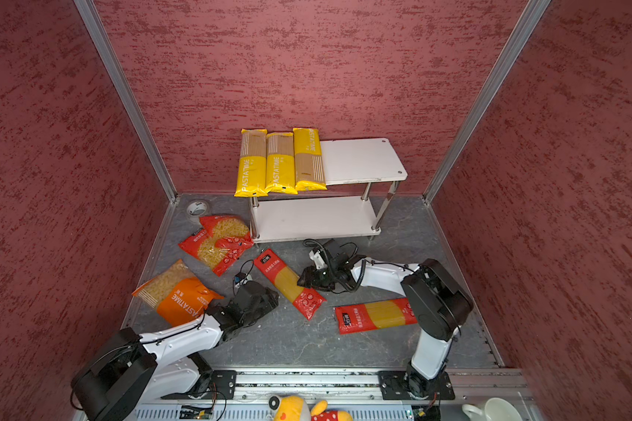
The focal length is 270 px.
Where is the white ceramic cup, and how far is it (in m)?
(496, 419), 0.699 m
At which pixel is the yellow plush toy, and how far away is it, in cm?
(292, 420), 64.2 cm
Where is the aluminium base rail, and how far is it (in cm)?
(233, 413), 71.5 cm
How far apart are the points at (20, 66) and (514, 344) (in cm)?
143.8
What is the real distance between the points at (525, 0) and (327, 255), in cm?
87.2
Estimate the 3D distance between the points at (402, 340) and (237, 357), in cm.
51.1
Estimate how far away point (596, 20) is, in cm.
59.2
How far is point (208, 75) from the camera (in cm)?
85.2
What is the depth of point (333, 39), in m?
0.772
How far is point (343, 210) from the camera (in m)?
1.111
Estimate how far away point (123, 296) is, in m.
0.913
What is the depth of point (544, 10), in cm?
70.9
